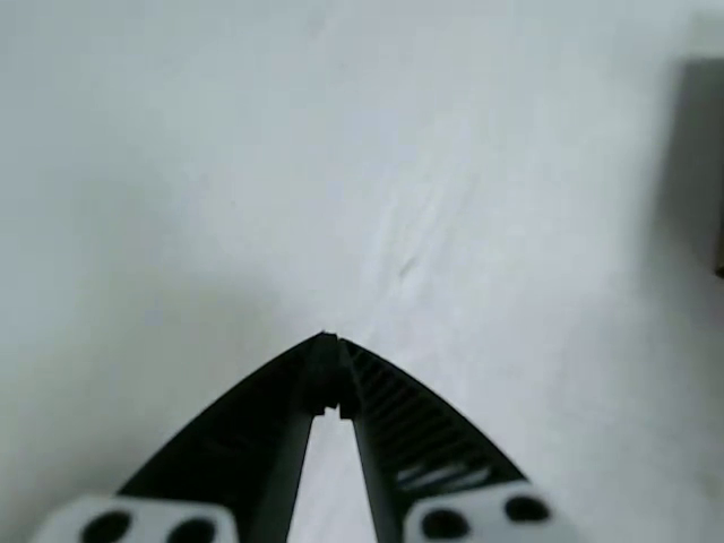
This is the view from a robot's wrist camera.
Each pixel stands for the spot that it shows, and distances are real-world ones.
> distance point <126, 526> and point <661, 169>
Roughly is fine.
25 centimeters
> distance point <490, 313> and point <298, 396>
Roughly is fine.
11 centimeters
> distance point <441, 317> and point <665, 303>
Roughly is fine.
9 centimeters
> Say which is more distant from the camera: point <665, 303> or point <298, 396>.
point <665, 303>
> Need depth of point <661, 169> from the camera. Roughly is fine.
23 centimeters
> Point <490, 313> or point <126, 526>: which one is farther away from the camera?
point <490, 313>
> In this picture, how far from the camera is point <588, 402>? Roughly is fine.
19 centimeters
